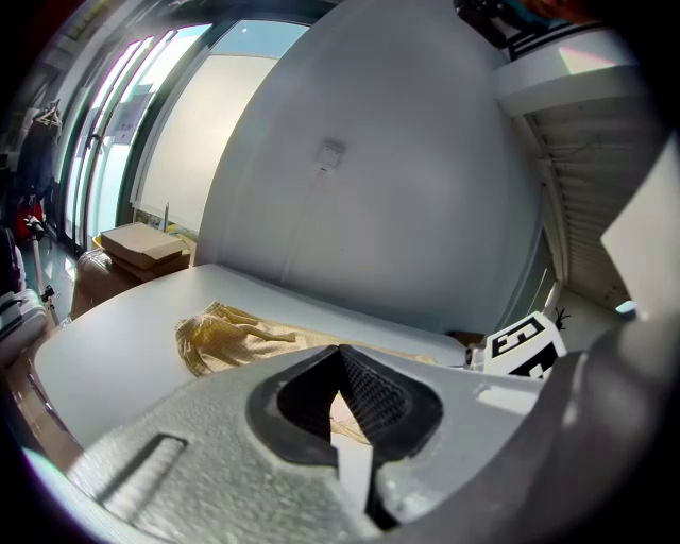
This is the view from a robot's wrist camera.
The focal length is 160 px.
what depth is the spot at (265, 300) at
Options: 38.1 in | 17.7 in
17.7 in
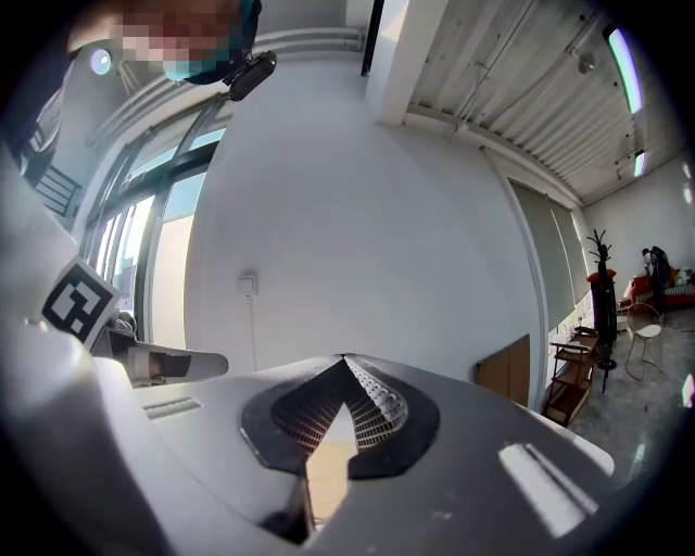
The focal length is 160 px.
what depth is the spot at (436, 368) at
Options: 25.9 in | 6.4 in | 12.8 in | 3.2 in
25.9 in
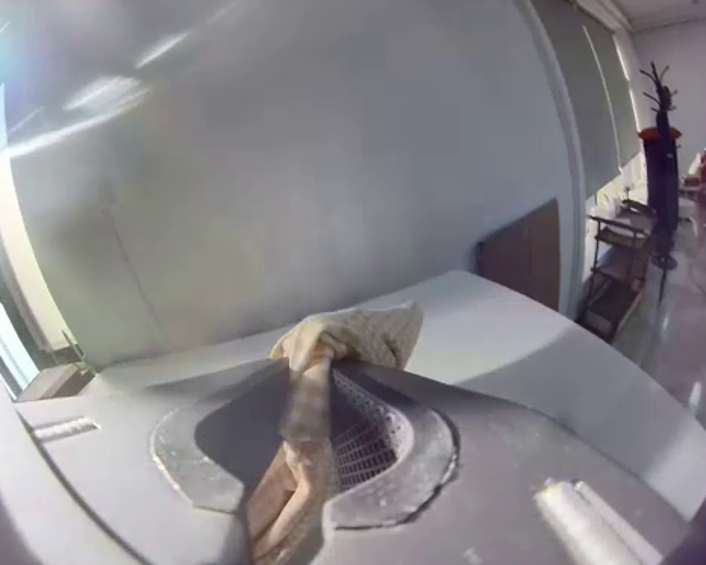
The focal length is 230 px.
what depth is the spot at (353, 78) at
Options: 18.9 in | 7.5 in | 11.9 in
18.9 in
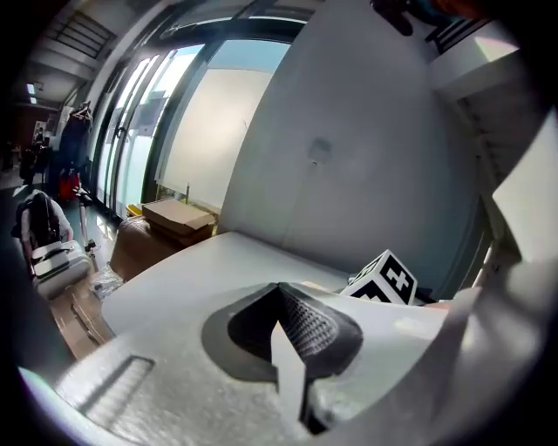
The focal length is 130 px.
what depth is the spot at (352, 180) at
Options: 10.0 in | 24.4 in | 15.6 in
24.4 in
